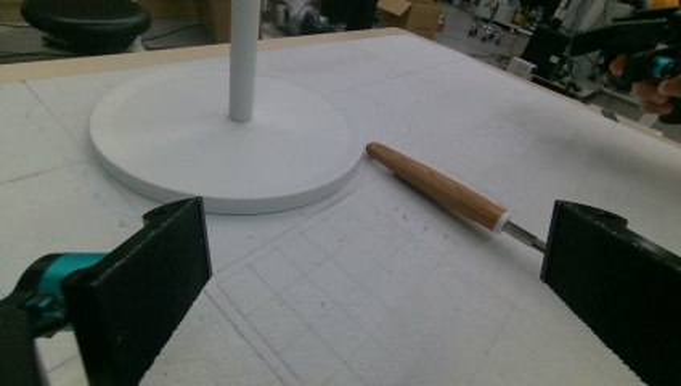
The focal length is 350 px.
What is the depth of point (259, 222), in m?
0.214
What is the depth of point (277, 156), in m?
0.255
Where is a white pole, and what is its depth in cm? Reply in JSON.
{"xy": [246, 57], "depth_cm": 25.0}
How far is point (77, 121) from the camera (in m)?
0.253
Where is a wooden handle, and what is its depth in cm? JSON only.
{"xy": [444, 188], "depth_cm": 25.2}
